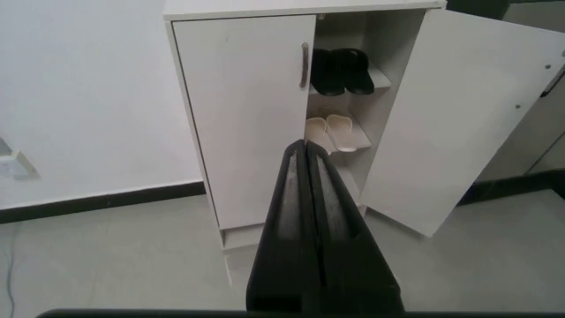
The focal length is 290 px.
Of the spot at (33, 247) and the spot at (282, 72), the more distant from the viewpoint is the spot at (33, 247).
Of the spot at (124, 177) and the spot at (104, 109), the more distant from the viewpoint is the spot at (124, 177).
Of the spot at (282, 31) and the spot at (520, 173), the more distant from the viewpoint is the spot at (520, 173).
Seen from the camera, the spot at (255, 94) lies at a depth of 0.586 m.
